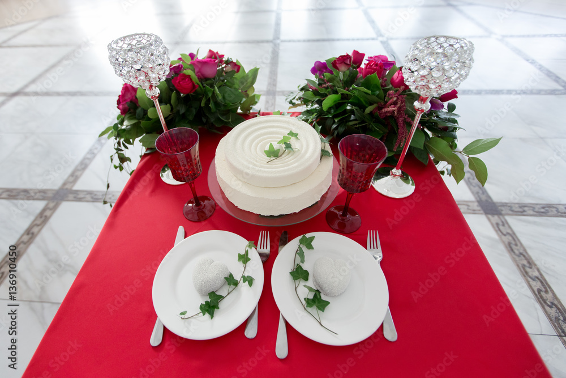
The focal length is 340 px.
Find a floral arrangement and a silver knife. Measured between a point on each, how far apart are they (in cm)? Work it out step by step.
Floral arrangement: pixel (385, 113), depth ≈ 83.6 cm
Silver knife: pixel (282, 323), depth ≈ 61.8 cm
Offset across the image ≈ 50.3 cm
Depth offset = 83.6 - 61.8 = 21.8 cm
Straight-line distance = √(offset across the image² + depth offset²) = √(50.3² + 21.8²) = 54.8 cm
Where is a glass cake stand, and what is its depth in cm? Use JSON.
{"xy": [273, 219], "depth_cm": 73.8}
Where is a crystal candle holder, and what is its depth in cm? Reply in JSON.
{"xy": [427, 82], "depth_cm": 68.6}
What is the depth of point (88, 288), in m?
0.69
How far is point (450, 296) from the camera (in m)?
0.67
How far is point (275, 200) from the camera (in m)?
0.70
